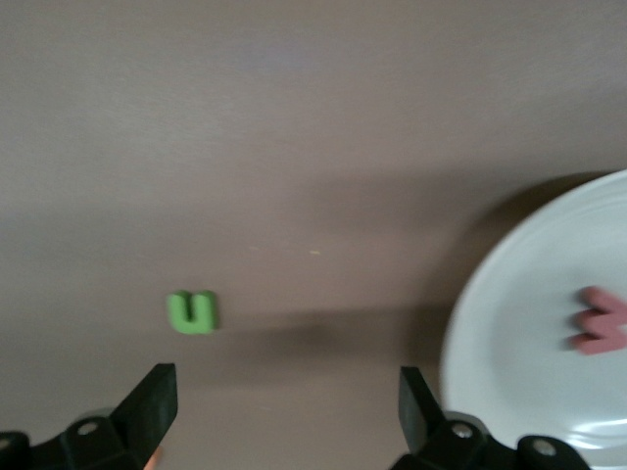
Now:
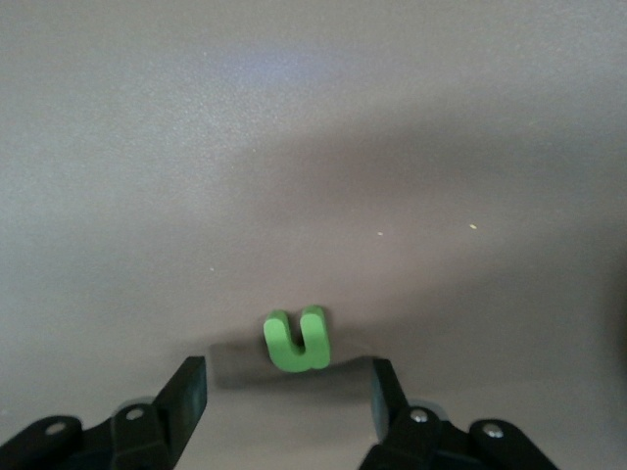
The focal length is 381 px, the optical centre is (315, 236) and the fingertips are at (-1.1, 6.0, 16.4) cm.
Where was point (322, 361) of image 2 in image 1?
[205, 329]
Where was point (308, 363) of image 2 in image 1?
[197, 329]
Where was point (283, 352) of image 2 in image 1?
[179, 319]
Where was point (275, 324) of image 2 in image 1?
[176, 299]
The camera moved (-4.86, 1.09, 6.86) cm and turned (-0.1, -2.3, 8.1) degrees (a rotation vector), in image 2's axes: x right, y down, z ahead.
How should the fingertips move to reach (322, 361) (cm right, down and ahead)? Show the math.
Same point in image 1: (205, 329)
Lens distortion: small
Without the rotation = (205, 329) rotated by (0.1, 2.3, -8.1) degrees = (235, 341)
Parallax in x = 235 - 322 = -87 px
Pixels from centre = 235 - 315 = -80 px
Depth = (focal length · move right - pixels from centre · move ahead) / parallax = (381 · (-4.86) - (-80) · 6.86) / (-87) = (-1851.66 - (-548.8)) / (-87) = -1302.86 / (-87) = 15.0 cm
Right of the camera = (x - centre x) · depth / focal length = (322 - 315) · 15.0 / 381 = 0.3 cm
Down from the camera = (y - centre y) · depth / focal length = (361 - 236) · 15.0 / 381 = 4.9 cm
From the fingertips = (right, down, depth) - fingertips = (0.3, 4.9, 15.0) - (-1.1, 6.0, 16.4) = (1.4, -1.1, -1.4) cm
Would the fingertips close on that exact spot? maybe
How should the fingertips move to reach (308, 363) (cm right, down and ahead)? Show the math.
Same point in image 1: (197, 329)
Lens distortion: small
Without the rotation = (197, 329) rotated by (0.1, 2.3, -8.1) degrees = (228, 342)
Parallax in x = 228 - 308 = -80 px
Pixels from centre = 228 - 315 = -87 px
Depth = (focal length · move right - pixels from centre · move ahead) / parallax = (381 · (-4.86) - (-87) · 6.86) / (-80) = (-1851.66 - (-596.82)) / (-80) = -1254.84 / (-80) = 15.7 cm
Right of the camera = (x - centre x) · depth / focal length = (308 - 315) · 15.7 / 381 = -0.3 cm
Down from the camera = (y - centre y) · depth / focal length = (363 - 236) · 15.7 / 381 = 5.2 cm
From the fingertips = (right, down, depth) - fingertips = (-0.3, 5.2, 15.7) - (-1.1, 6.0, 16.4) = (0.8, -0.8, -0.7) cm
Would the fingertips close on that exact spot? yes
